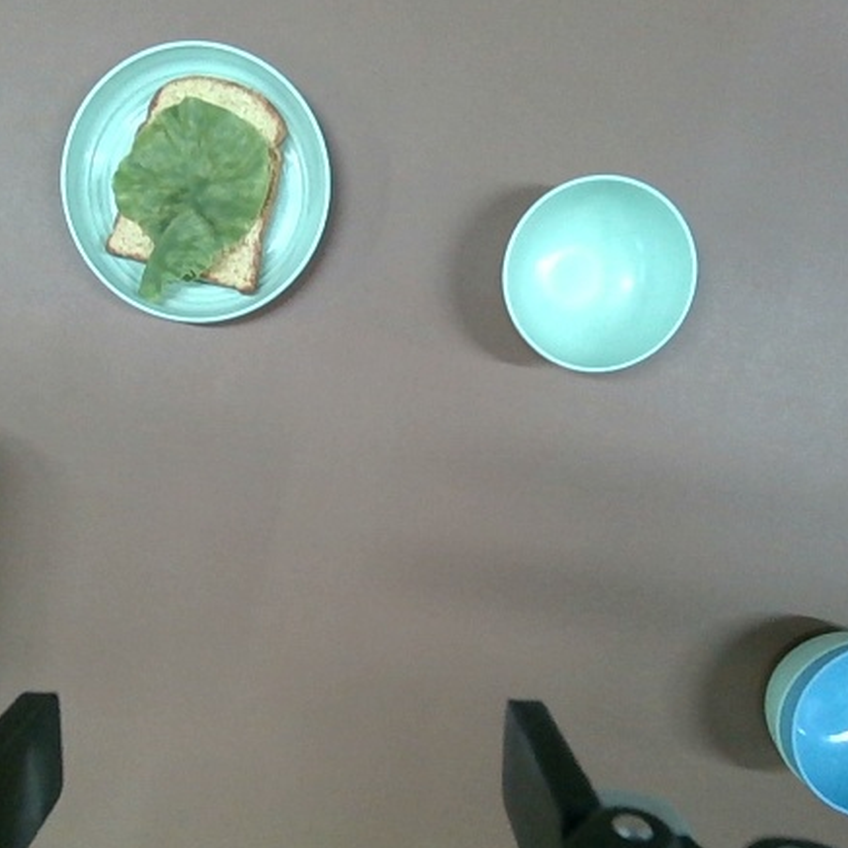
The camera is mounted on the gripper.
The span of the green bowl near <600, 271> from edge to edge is 13.2 cm.
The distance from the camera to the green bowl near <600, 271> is 56.5 cm.
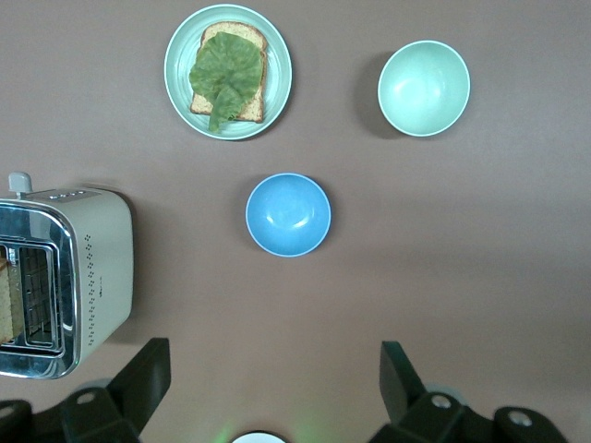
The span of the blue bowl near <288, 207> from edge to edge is 13.7 cm.
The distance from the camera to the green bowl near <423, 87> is 56.2 cm.
